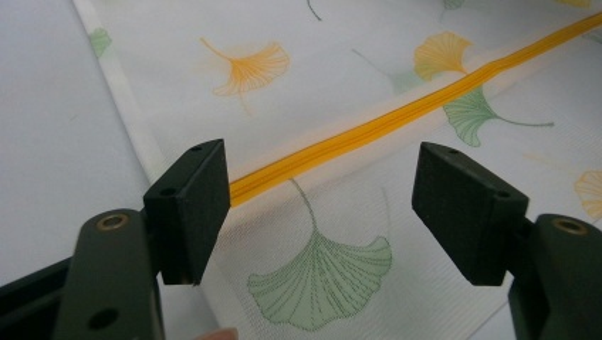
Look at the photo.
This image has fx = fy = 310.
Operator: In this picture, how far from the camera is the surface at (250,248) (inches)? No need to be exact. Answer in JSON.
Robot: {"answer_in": 5}
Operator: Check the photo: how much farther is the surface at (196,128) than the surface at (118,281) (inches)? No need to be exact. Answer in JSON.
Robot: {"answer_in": 4}
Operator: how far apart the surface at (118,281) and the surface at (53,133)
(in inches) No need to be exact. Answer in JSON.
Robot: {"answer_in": 6}
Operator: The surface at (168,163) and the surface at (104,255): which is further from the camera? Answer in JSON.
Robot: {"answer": "surface at (168,163)"}
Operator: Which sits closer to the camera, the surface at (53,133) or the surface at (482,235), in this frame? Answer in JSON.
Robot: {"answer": "surface at (482,235)"}
